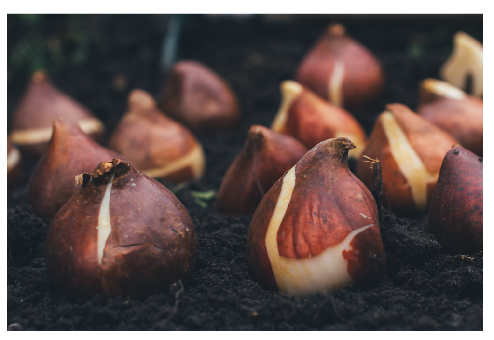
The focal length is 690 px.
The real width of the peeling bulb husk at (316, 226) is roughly 3.8cm.
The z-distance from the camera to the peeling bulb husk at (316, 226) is 19.3cm.
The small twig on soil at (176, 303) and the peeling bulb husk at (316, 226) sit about 4.5cm from each other.
